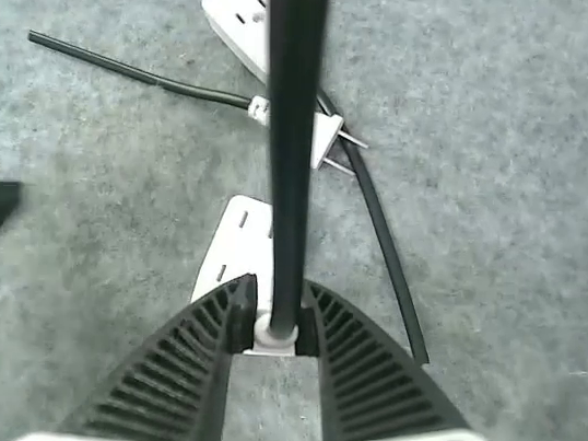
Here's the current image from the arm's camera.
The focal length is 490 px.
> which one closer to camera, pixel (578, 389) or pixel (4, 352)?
pixel (578, 389)
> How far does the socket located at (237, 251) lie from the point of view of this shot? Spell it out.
twenty centimetres
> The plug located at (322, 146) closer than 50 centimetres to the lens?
yes
